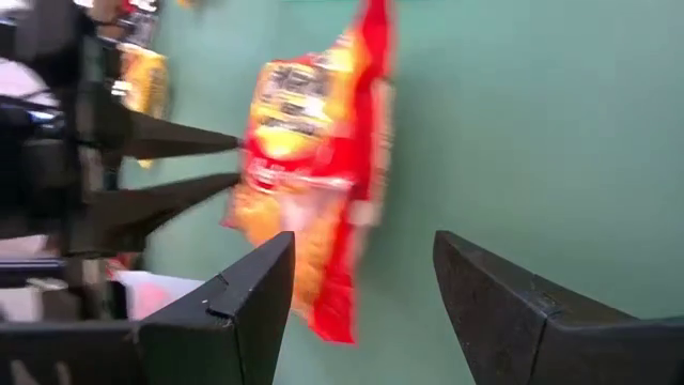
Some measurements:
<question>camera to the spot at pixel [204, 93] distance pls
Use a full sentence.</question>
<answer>From the lens, the spot at pixel [204, 93] is about 0.387 meters away.</answer>
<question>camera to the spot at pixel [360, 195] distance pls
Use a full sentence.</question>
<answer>From the lens, the spot at pixel [360, 195] is about 0.136 meters away.</answer>
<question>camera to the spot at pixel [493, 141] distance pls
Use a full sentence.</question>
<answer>From the lens, the spot at pixel [493, 141] is about 0.131 meters away.</answer>
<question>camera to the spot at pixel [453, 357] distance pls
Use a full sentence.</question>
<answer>From the lens, the spot at pixel [453, 357] is about 0.132 meters away.</answer>
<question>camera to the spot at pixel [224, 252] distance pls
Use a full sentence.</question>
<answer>From the lens, the spot at pixel [224, 252] is about 0.295 meters away.</answer>
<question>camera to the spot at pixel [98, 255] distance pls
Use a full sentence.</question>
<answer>From the lens, the spot at pixel [98, 255] is about 0.175 meters away.</answer>
